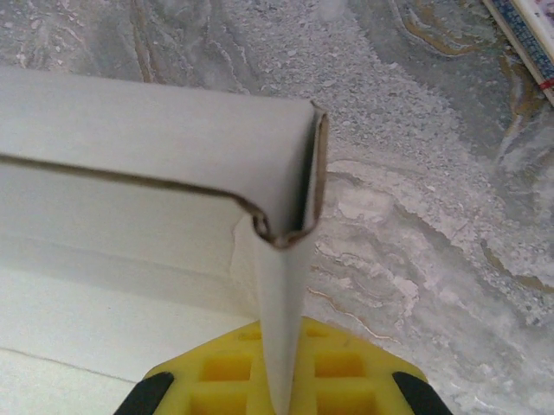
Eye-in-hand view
Figure out whether point (105, 209) or point (108, 67) is nearer the camera.
Answer: Point (105, 209) is in front.
Along the viewing direction, how far away is point (82, 237)?
Answer: The depth is 4.9 inches.
Distance from camera to point (540, 52) minus distance to point (334, 335): what is it?
Answer: About 2.1 inches further away.
Compute the norm of the vector from point (108, 67) to point (334, 335).
Answer: They're about 6.7 inches apart.
Please give distance of point (112, 42) from point (350, 239).
Answer: I get 6.1 inches.
